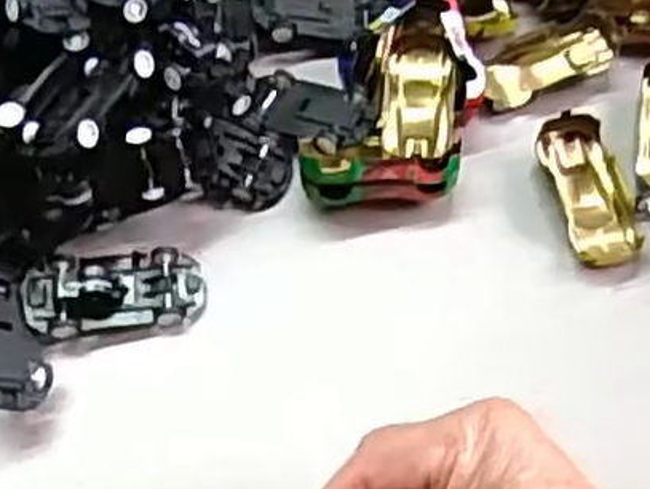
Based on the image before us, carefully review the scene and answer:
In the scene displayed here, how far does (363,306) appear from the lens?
42.2 centimetres

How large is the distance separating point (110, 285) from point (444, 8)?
18.2cm

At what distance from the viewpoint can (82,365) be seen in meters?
0.406

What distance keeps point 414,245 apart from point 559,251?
0.191ft

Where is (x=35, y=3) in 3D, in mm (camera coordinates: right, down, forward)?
(-105, -87, 391)

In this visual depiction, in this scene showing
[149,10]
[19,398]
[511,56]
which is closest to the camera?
[19,398]

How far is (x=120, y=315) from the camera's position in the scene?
0.411 metres

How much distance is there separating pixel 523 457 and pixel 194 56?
0.677 feet

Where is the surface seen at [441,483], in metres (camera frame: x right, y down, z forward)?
(0.033, 0.067, 0.301)

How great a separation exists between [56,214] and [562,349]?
200mm

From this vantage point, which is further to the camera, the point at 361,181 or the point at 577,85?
the point at 577,85

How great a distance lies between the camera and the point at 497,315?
416 mm

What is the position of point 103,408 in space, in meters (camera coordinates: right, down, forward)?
(-0.082, 0.060, 0.402)

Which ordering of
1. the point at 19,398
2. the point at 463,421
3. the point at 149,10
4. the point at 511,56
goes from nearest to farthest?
1. the point at 463,421
2. the point at 19,398
3. the point at 149,10
4. the point at 511,56

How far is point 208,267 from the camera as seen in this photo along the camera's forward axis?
42.3 centimetres

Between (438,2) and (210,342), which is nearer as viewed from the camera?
(210,342)

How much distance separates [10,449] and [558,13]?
29.2 centimetres

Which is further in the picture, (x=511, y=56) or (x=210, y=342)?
(x=511, y=56)

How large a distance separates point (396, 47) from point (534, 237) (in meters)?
0.101

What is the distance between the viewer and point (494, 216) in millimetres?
433

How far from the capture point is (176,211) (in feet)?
1.437

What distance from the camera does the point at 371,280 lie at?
42.5cm

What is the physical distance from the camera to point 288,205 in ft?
1.446
